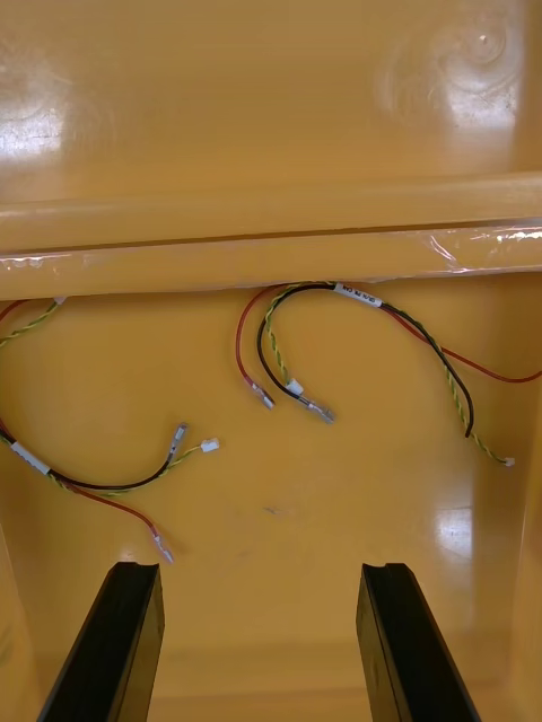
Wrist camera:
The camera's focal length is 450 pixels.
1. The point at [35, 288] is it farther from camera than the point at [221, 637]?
nope
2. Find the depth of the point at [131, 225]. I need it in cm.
14.7 centimeters
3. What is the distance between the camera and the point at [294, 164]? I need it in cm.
20.0 centimeters
